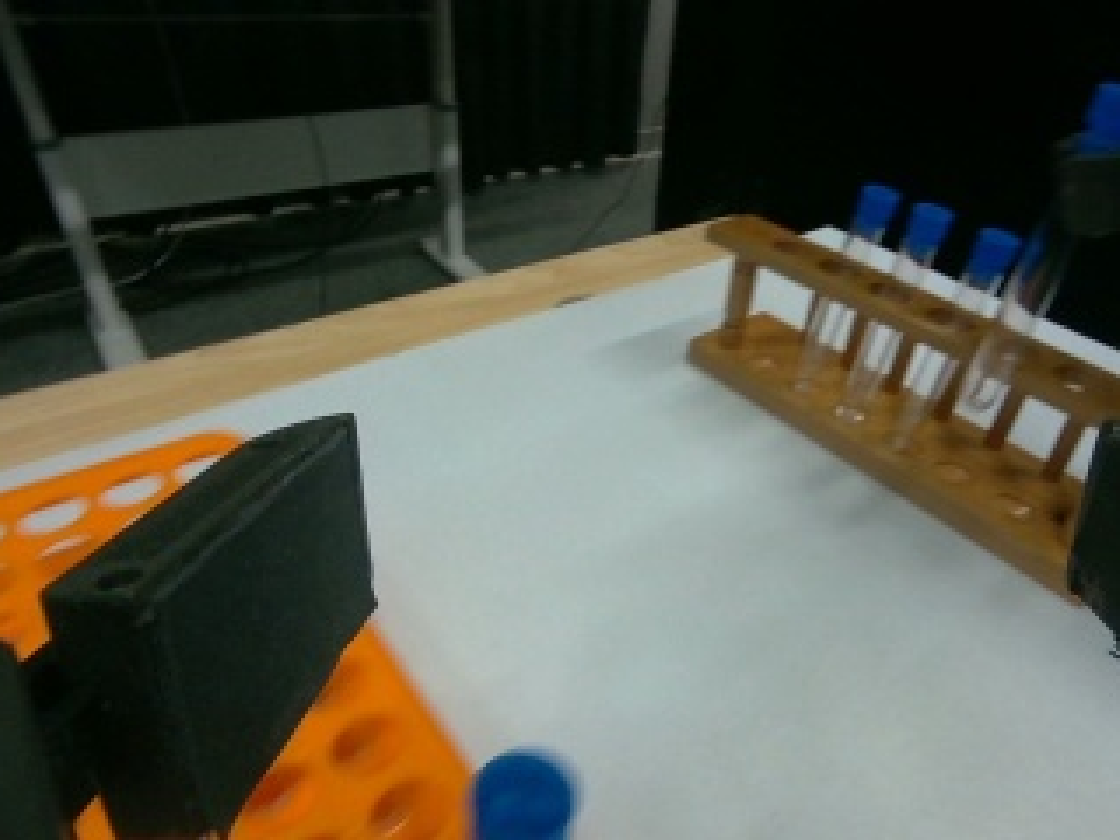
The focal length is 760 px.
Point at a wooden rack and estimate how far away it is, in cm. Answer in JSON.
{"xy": [999, 491], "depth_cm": 35.5}
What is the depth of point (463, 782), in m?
0.19
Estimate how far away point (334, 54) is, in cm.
185.6
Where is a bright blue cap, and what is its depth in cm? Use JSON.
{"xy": [519, 785], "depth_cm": 11.5}
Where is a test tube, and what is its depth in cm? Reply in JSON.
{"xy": [876, 208], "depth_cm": 34.8}
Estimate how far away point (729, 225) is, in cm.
40.8
